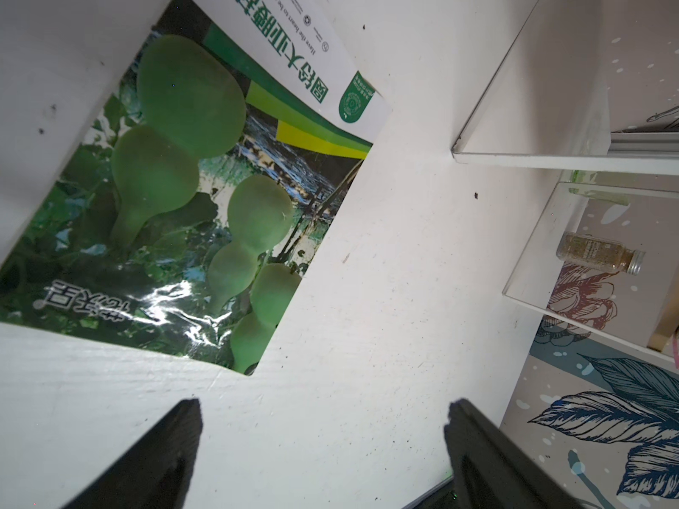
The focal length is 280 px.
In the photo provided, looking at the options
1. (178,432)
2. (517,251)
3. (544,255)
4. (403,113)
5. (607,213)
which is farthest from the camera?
(607,213)

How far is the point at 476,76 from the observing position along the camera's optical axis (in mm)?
251

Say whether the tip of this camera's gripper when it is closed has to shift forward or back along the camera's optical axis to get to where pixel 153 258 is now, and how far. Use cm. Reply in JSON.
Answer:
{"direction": "forward", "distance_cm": 2.4}

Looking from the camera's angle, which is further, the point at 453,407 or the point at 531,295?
the point at 531,295

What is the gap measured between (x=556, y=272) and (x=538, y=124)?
0.408 metres

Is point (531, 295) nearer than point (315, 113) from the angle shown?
No

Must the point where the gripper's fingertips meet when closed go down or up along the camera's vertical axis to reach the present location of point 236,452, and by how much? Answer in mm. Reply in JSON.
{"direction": "down", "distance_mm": 71}

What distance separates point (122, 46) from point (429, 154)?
0.671 ft

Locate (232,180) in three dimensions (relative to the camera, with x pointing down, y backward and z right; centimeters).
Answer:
(-3.4, -13.4, -5.2)

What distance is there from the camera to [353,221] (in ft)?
0.649

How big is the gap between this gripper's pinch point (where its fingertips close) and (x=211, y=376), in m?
0.091

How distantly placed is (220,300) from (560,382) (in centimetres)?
83.7

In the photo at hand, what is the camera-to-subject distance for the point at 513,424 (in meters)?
0.743

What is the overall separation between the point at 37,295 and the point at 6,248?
1.8cm

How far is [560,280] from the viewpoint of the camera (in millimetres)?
734

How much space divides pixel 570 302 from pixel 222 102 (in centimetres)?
86.1

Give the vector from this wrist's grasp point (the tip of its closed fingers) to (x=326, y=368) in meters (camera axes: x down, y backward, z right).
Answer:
(0.033, -0.125, -0.006)

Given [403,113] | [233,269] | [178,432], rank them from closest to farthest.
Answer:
[178,432] → [233,269] → [403,113]

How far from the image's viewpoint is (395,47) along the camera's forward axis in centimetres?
18.2

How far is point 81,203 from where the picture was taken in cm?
10.0

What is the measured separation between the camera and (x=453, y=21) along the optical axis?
211mm

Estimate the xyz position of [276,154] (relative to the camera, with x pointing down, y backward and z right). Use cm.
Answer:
(-4.9, -14.5, -3.3)

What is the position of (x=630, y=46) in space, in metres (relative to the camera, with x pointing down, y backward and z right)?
(-0.323, -0.493, 0.480)

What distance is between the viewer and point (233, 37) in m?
0.120

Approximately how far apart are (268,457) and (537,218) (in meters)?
0.482

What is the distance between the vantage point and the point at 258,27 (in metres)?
0.125

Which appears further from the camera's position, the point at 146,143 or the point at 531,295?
the point at 531,295
